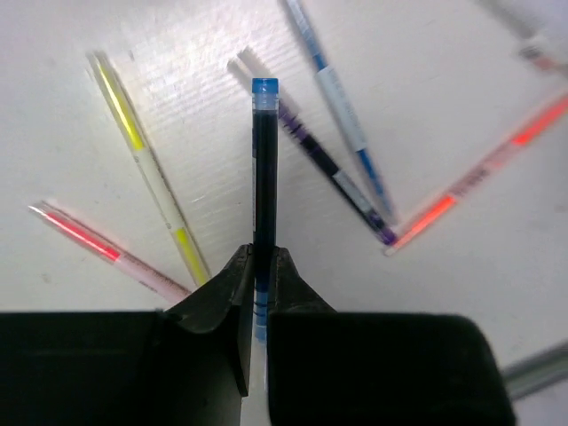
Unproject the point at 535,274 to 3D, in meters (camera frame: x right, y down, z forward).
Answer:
(0.179, 0.040, 0.239)

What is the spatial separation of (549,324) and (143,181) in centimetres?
29.7

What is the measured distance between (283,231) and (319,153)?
51 mm

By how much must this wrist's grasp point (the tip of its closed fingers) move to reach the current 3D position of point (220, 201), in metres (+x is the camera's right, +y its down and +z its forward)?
(-0.028, -0.026, 0.055)

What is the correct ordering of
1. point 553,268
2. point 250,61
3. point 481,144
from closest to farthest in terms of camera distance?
point 250,61 < point 481,144 < point 553,268

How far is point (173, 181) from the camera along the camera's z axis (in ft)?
0.653

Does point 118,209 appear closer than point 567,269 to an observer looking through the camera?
Yes

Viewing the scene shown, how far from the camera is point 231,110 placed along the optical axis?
19.2cm

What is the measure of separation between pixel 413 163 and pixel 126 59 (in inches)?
6.73

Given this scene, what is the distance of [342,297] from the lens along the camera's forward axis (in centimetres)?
22.9

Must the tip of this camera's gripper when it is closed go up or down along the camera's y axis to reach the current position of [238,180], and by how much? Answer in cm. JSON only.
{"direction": "up", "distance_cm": 3.7}

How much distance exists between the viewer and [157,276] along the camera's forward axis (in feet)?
0.692

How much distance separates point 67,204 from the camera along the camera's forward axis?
197 millimetres

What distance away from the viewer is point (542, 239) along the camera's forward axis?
9.14 inches

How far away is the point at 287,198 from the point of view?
0.208 m

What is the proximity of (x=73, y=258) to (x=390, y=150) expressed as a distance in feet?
0.654

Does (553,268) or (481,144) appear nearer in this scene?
(481,144)

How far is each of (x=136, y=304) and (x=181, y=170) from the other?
0.293 ft

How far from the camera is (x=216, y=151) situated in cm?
19.7

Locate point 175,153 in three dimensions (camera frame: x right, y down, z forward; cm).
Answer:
(-5.7, -3.5, 19.5)

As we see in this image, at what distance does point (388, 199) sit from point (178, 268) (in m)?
0.135

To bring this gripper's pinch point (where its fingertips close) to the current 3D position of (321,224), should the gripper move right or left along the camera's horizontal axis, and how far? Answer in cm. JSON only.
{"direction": "right", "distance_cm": 3.3}

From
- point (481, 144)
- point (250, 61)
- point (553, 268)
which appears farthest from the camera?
point (553, 268)

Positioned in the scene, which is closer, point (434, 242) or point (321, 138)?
point (321, 138)

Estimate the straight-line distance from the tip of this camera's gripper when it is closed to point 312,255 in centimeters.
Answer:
7.5

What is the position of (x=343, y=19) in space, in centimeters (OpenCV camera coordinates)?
(3.5, -10.6, 18.5)

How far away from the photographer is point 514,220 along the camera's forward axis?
0.743ft
